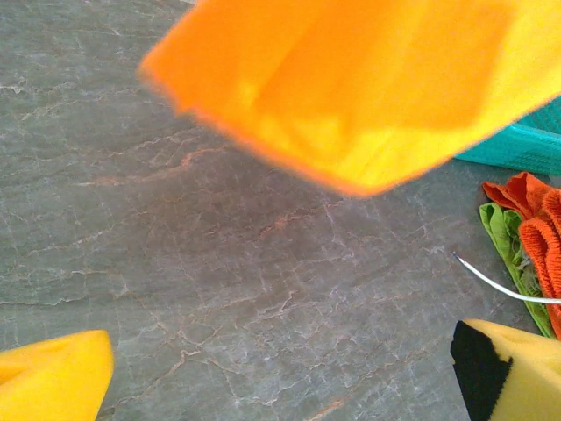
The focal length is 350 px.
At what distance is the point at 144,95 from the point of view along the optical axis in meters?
0.366

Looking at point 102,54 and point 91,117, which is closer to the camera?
point 91,117

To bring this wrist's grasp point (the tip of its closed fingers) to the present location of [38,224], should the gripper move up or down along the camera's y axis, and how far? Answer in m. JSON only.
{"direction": "up", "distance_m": 0.024}

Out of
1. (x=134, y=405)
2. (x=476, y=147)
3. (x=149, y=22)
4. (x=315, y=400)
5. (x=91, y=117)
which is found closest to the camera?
(x=134, y=405)

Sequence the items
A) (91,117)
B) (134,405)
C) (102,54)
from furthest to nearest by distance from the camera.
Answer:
(102,54) → (91,117) → (134,405)

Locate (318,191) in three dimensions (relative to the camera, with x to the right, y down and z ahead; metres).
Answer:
(0.048, -0.022, 0.392)

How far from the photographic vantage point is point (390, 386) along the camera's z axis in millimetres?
307

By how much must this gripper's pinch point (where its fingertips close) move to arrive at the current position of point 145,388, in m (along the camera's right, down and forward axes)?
(-0.092, 0.089, 0.144)

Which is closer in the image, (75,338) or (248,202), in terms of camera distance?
(75,338)

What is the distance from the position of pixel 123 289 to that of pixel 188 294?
0.050m

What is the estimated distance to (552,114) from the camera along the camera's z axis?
25.82 inches

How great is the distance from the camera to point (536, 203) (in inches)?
18.00

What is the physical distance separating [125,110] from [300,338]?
0.914 ft

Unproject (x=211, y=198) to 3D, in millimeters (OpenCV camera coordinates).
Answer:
(-63, -12, 335)

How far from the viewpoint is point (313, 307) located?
0.317 metres

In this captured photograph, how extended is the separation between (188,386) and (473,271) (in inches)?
13.97

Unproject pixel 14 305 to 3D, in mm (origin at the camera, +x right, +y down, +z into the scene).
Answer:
(-179, 65, 234)

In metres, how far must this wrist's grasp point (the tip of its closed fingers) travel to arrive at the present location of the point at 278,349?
0.209

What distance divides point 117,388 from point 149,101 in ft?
0.897

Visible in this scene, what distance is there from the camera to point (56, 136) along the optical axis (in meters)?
0.306

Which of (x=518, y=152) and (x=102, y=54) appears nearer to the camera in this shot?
(x=102, y=54)

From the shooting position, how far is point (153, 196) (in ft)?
1.026

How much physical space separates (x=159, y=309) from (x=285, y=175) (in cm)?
19.3

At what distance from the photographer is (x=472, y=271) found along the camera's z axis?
1.377 ft

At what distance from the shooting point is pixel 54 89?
329mm

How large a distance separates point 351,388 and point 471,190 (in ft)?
1.184

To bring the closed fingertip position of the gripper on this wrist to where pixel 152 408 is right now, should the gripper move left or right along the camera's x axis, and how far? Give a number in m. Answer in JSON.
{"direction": "left", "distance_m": 0.086}
